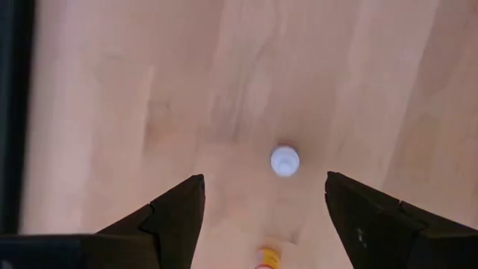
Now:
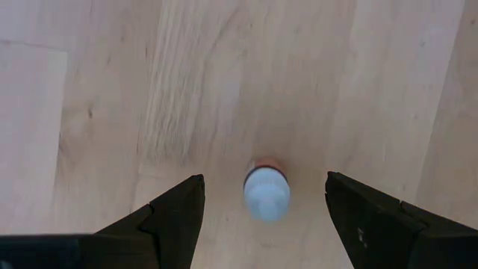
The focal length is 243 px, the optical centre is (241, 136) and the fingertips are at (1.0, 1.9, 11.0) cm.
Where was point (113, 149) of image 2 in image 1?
[182, 132]
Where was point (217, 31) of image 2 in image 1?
[255, 55]
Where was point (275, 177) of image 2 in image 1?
[290, 151]
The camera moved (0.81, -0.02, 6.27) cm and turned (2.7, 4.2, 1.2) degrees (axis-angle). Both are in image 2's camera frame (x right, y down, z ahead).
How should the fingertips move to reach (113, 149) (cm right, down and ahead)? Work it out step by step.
In image 1: (182, 132)
Lens distortion: small
With the camera's turn undone = (182, 132) rotated by (-2.7, -4.2, -1.2) degrees = (163, 145)
Shift in x = 163 - 113 = 50 px
Pixels from centre = 163 - 241 = -78 px
Depth = (focal length × move right - pixels from centre × move ahead) / shift = (243 × 0.81 - (-78) × 6.27) / 50 = (196.83 - (-489.06)) / 50 = 685.89 / 50 = 13.7 cm
Right of the camera = (x - centre x) × depth / focal length = (113 - 241) × 13.7 / 243 = -7.2 cm
Down from the camera = (y - centre y) × depth / focal length = (149 - 136) × 13.7 / 243 = 0.7 cm
Offset = (right, down, depth) - fingertips = (-7.2, 0.7, 13.7) - (1.0, 1.9, 11.0) = (-8.2, -1.2, 2.7) cm
Would closing now pinch that exact spot? no
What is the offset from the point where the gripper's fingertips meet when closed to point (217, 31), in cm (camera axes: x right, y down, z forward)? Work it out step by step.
In image 1: (255, 55)
Lens distortion: small
With the camera's turn undone = (255, 55) rotated by (-2.7, -4.2, -1.2) degrees = (236, 68)
Shift in y = 68 - 31 = 37 px
Pixels from centre = 68 - 136 = -68 px
Depth = (focal length × move down - pixels from centre × move ahead) / shift = (243 × (-0.02) - (-68) × 6.27) / 37 = (-4.86 - (-426.36)) / 37 = 421.5 / 37 = 11.4 cm
Right of the camera = (x - centre x) × depth / focal length = (217 - 241) × 11.4 / 243 = -1.1 cm
Down from the camera = (y - centre y) × depth / focal length = (31 - 136) × 11.4 / 243 = -4.9 cm
Offset = (right, down, depth) - fingertips = (-1.1, -4.9, 11.4) - (1.0, 1.9, 11.0) = (-2.1, -6.8, 0.4) cm
Would closing now pinch that exact spot? no
